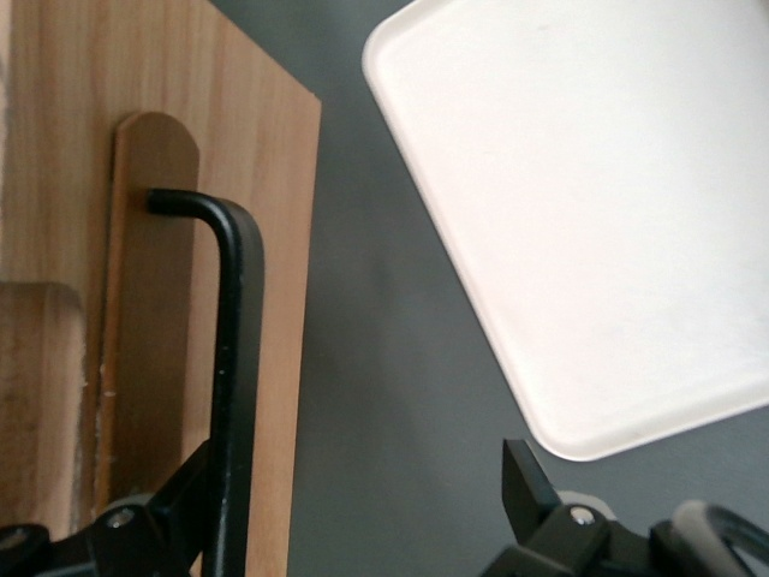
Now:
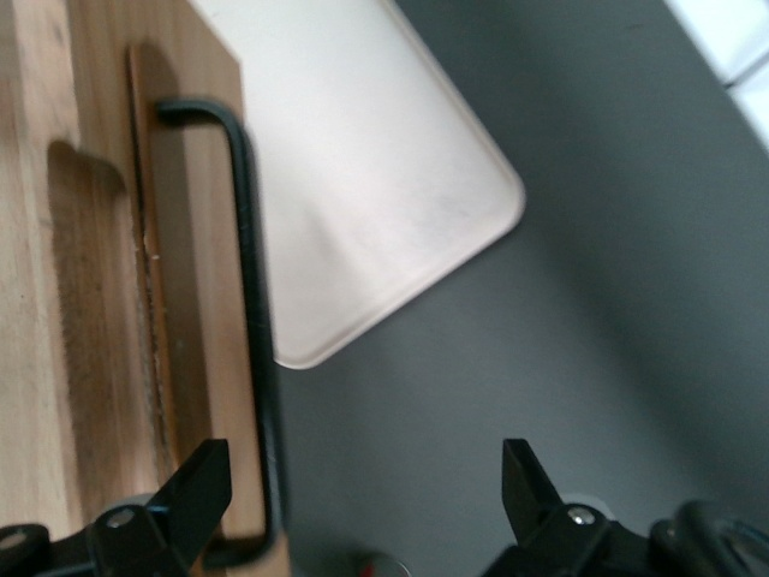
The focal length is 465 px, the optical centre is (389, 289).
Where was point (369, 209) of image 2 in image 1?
[698, 289]
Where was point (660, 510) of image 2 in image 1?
out of view
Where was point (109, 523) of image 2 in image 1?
on the gripper
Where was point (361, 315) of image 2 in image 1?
[660, 414]
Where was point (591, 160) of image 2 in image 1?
out of view
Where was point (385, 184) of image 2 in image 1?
[727, 261]
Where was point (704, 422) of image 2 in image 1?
out of view
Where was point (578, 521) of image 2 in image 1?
on the gripper
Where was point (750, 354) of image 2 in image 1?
out of view
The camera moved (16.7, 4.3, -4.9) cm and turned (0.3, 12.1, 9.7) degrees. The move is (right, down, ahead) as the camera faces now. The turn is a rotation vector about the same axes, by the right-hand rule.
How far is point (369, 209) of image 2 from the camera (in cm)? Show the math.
Same point in image 1: (698, 289)
Lens distortion: small
Corrected for the turn = (698, 289) rotated by (-0.3, -12.1, -9.7) degrees = (569, 252)
Shift in x = 569 − 369 = 200 px
Pixels from centre = 569 − 389 = 180 px
Depth = (focal length × move right − pixels from centre × move ahead) ÷ shift = (465 × 16.7 − 180 × (-4.9)) ÷ 200 = (7765.5 − (-882)) ÷ 200 = 8647.5 ÷ 200 = 43.2 cm
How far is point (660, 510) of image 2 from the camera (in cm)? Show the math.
Same point in image 1: out of view, so can't triangulate
Depth by eye ≈ 42.1 cm
